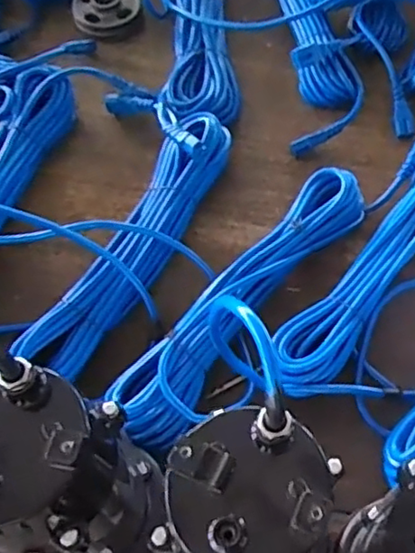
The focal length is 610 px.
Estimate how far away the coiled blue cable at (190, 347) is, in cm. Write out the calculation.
Opposite edges: (359, 187), (127, 433)
Physical span ≈ 32.8 cm
Span in pixels = √((359 − 127)² + (433 − 187)²) = 338 px
Depth = focal length × physical span / span in pixels = 610 × 32.8 / 338 = 59.2 cm
